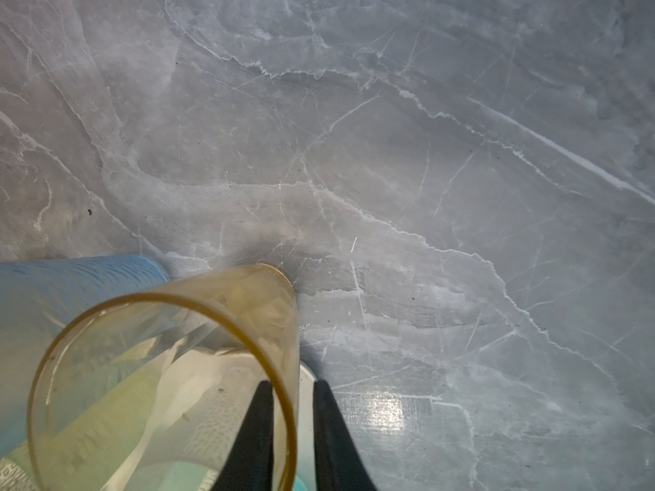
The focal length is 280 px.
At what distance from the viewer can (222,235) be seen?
212 mm

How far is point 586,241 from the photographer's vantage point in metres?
0.218

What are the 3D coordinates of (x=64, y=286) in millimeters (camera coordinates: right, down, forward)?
(-130, 19, 123)

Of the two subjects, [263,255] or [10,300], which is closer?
[10,300]

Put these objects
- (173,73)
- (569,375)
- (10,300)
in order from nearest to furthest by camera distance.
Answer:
(10,300) < (173,73) < (569,375)

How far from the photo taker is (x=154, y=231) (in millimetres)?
211

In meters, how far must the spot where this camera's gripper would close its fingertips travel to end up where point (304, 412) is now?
0.145

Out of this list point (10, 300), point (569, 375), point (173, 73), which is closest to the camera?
point (10, 300)

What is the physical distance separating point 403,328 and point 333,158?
0.133 metres

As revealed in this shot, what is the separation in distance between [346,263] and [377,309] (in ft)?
0.134

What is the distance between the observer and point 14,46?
197 mm

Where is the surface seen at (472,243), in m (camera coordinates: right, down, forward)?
(0.105, -0.002, 0.217)

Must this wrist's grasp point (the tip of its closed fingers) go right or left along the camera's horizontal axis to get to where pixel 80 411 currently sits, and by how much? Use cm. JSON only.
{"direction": "left", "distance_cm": 7.3}

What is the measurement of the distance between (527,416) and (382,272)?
5.75 inches

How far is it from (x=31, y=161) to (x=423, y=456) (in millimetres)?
390

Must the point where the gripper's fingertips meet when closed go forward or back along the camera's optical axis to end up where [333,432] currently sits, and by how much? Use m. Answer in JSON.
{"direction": "back", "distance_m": 0.023}

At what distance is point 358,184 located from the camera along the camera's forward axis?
8.34 inches

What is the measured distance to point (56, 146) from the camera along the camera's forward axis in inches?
8.03

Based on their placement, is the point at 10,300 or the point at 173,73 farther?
the point at 173,73

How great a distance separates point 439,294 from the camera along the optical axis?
0.718ft

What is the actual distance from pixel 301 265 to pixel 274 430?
0.447 feet

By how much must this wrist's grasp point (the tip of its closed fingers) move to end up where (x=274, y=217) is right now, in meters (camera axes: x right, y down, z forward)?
(-0.031, -0.068, 0.117)

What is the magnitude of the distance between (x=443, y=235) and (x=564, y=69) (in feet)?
0.440

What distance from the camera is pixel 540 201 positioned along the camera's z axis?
21.5 cm

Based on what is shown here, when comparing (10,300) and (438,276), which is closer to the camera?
(10,300)

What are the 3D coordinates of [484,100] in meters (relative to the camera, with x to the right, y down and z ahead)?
(0.111, -0.098, 0.209)

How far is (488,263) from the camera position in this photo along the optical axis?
0.218 metres
